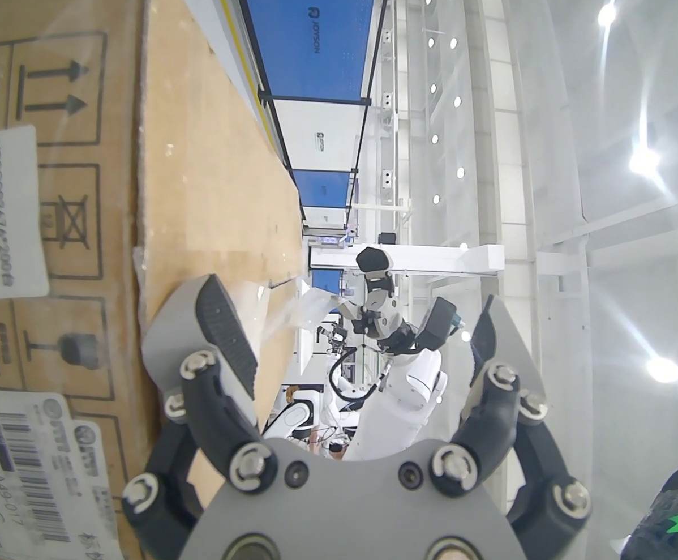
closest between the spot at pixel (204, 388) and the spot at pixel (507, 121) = spot at pixel (204, 388)
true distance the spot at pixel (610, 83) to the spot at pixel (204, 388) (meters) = 6.0
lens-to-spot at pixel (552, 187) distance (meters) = 4.6
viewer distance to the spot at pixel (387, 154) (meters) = 6.5
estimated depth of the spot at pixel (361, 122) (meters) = 3.0
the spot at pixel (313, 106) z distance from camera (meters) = 2.8
